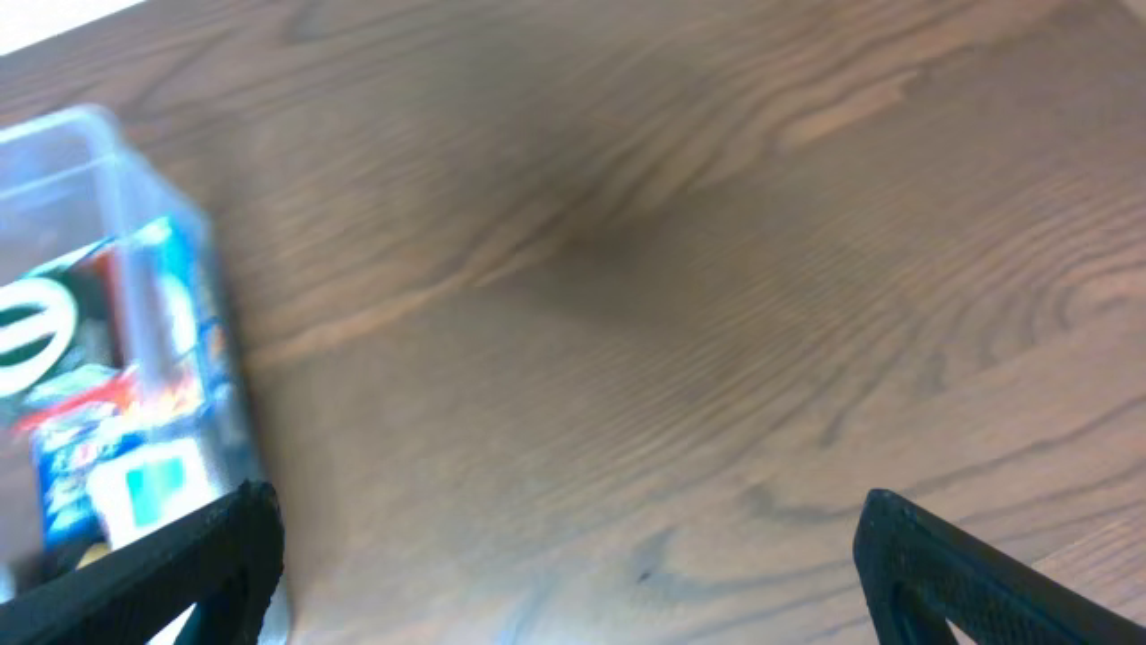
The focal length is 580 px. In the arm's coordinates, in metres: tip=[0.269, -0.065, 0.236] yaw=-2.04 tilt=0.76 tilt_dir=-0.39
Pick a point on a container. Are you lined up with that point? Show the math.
Container: pixel (126, 429)
Going straight down, the gripper lands at: (601, 522)
Gap right in the picture ≈ -0.249 m
Gap up in the picture ≈ 0.045 m
Picture right, in the arm's axes = (cos(yaw), sin(yaw)) = (cos(-2.04), sin(-2.04)) = (-0.452, -0.892)
Picture up, in the arm's axes = (-sin(yaw), cos(yaw)) = (0.892, -0.452)
Move = gap right * picture right + gap up * picture up = -0.249 * (-0.452, -0.892) + 0.045 * (0.892, -0.452) = (0.153, 0.202) m
New position = tip + move = (0.269, -0.065) + (0.153, 0.202) = (0.422, 0.137) m
Length of the move = sqrt(0.153^2 + 0.202^2) = 0.253 m
Lined up (within 0.02 m)? 0.253 >= 0.02, so no
